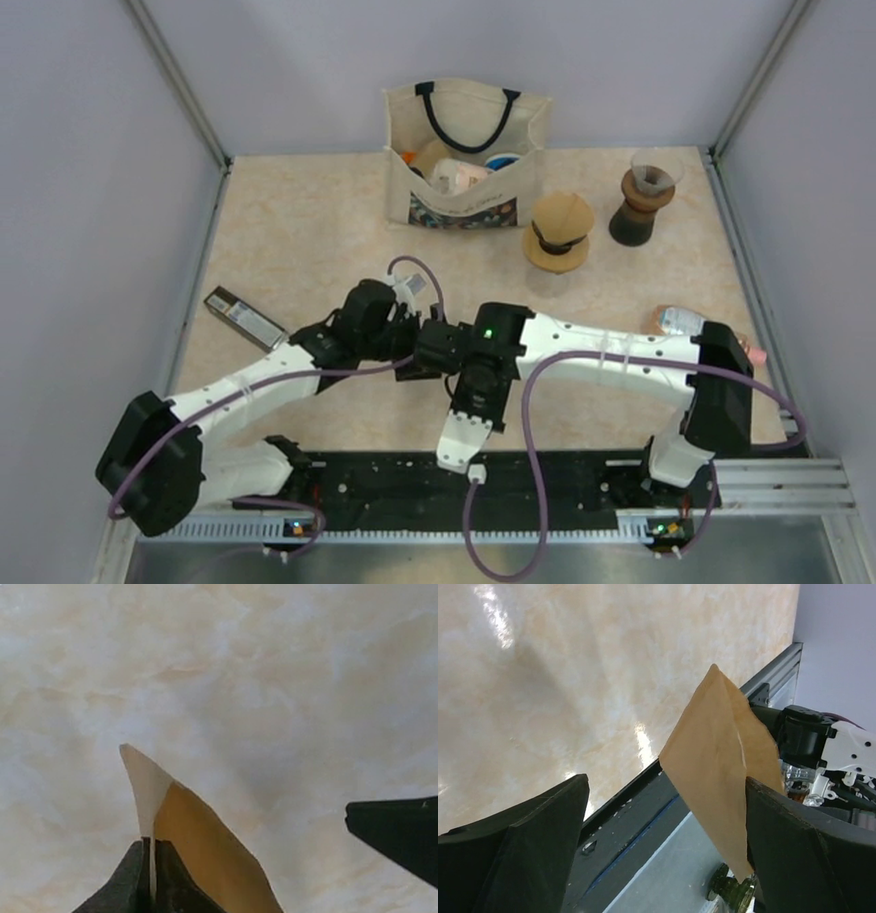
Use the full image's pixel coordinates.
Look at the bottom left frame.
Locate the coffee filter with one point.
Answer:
[208,848]

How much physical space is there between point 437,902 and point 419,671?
0.677 ft

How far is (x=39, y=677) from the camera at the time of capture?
24.1 centimetres

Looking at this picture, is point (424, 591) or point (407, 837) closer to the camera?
point (407, 837)

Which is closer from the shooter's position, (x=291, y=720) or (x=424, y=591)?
(x=424, y=591)

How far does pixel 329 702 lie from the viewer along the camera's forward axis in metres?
0.272

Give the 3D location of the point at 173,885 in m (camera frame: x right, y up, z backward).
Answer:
(-0.010, -0.029, -0.106)

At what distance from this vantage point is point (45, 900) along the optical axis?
33.9 cm

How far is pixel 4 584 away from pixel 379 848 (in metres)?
0.188

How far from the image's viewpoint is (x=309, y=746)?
0.944ft

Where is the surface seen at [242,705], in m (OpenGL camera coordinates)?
(0.011, 0.021, -0.266)

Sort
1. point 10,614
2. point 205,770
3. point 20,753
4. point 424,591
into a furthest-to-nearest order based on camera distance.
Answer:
point 205,770, point 20,753, point 424,591, point 10,614

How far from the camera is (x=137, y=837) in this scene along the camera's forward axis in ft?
1.027

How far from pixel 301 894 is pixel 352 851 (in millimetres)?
51

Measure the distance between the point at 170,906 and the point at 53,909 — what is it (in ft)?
0.938

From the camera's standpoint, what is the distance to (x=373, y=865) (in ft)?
1.173

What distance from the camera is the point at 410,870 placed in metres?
0.207

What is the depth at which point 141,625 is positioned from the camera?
0.233m
